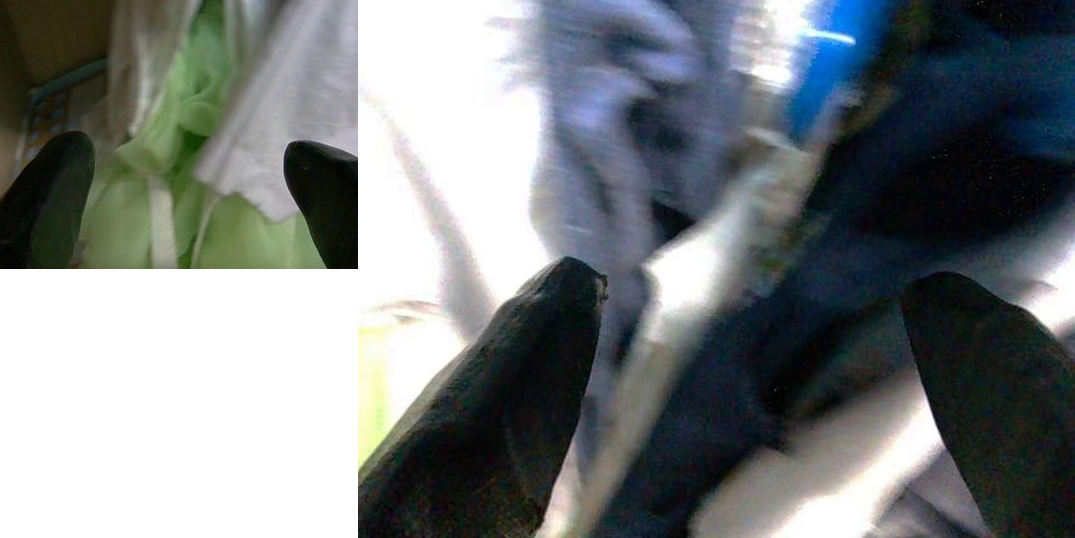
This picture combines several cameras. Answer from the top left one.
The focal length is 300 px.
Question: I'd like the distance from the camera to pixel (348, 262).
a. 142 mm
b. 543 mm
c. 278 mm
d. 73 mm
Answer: d.

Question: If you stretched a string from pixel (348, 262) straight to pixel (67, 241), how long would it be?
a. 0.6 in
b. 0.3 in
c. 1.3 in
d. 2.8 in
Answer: d.

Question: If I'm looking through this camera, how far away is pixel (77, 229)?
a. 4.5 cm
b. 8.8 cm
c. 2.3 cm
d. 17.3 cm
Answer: b.

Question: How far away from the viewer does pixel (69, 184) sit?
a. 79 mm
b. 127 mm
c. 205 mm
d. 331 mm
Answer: a.

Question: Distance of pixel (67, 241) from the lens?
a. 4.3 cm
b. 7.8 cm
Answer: b.

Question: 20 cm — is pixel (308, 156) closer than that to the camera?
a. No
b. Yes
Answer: b.

